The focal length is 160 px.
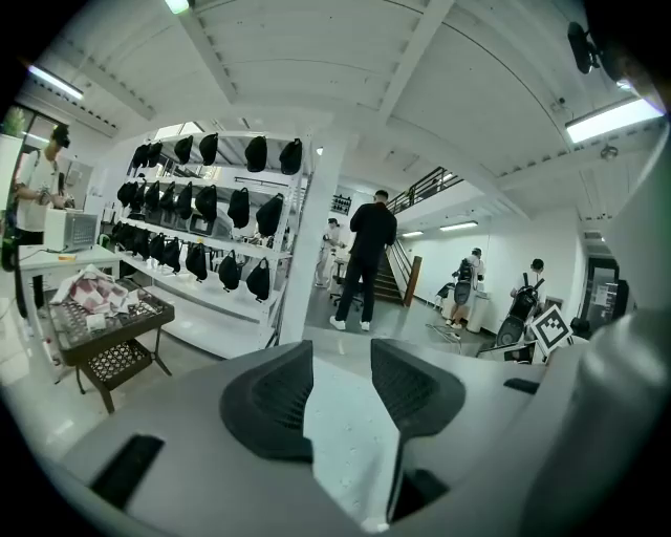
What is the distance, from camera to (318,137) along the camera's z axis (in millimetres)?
3943

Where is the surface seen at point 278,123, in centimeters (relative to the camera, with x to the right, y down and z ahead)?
(-167.5, -404.7, 345.4)

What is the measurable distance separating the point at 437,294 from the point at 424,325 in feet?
6.117

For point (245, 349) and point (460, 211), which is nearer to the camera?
point (245, 349)

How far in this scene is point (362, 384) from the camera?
0.515m

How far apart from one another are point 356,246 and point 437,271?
12.860 ft

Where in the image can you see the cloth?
[96,292]

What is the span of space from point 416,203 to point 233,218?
15.231 feet

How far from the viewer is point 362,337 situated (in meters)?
1.705

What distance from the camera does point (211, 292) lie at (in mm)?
1018

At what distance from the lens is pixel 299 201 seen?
122.4 cm

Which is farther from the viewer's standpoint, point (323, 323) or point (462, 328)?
point (462, 328)

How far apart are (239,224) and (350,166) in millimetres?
6701

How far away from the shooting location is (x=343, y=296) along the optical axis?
1.771 meters

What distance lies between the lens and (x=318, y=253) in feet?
4.787

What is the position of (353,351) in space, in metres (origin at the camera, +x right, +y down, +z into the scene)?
(0.195, 1.022, 1.729)

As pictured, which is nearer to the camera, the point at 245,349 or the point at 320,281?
the point at 245,349

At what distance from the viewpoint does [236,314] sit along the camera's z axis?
165.2cm
